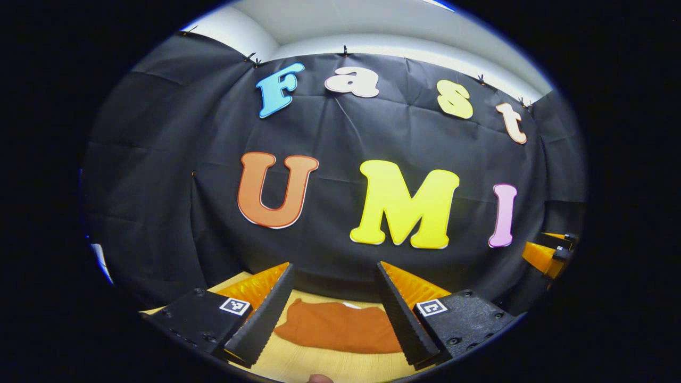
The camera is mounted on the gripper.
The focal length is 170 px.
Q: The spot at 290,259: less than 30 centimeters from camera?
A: Nope
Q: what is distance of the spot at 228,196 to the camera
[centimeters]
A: Around 69.7 centimeters
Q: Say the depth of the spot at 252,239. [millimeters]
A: Around 680 millimeters
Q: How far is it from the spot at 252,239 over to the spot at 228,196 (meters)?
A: Around 0.264 meters
